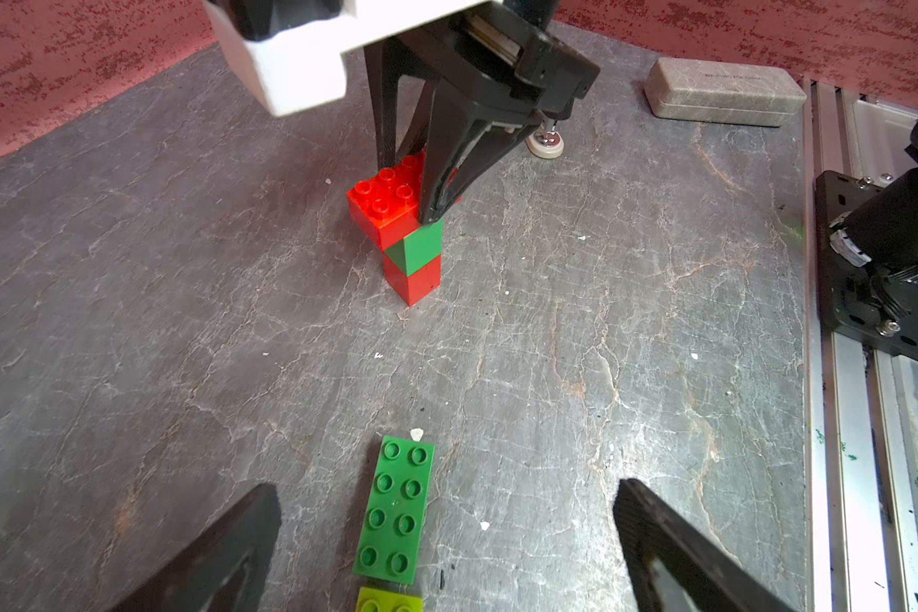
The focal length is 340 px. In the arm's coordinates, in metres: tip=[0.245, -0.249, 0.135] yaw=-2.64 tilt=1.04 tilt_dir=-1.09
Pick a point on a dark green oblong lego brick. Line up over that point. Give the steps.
Dark green oblong lego brick: at (393, 508)
Where the gripper would land: (439, 519)
Offset right in the picture: about -0.025 m
Offset up in the picture: about 0.005 m
Picture right, in the arm's axes = (cos(yaw), sin(yaw)) = (cos(-2.64), sin(-2.64)) = (-0.877, -0.481)
Picture up, in the arm's axes = (-sin(yaw), cos(yaw)) = (0.481, -0.877)
Move = offset right * picture right + offset up * picture up = -0.025 * (-0.877, -0.481) + 0.005 * (0.481, -0.877) = (0.024, 0.008) m
New position = tip + move = (0.245, -0.249) + (0.024, 0.008) = (0.269, -0.241) m
Length of the move = sqrt(0.024^2 + 0.008^2) = 0.025 m
Lined up to begin with (within 0.02 m)? 0.025 >= 0.02, so no
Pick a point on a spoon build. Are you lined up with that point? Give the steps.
Spoon build: at (414, 264)
Where the gripper would land: (439, 519)
Offset right in the picture: about -0.018 m
Offset up in the picture: about 0.140 m
Picture right, in the arm's axes = (cos(yaw), sin(yaw)) = (cos(-2.64), sin(-2.64)) = (-0.877, -0.481)
Picture up, in the arm's axes = (-sin(yaw), cos(yaw)) = (0.481, -0.877)
Move = offset right * picture right + offset up * picture up = -0.018 * (-0.877, -0.481) + 0.140 * (0.481, -0.877) = (0.083, -0.114) m
New position = tip + move = (0.245, -0.249) + (0.083, -0.114) = (0.328, -0.363) m
Length of the move = sqrt(0.083^2 + (-0.114)^2) = 0.141 m
Lined up (within 0.02 m)? 0.141 >= 0.02, so no
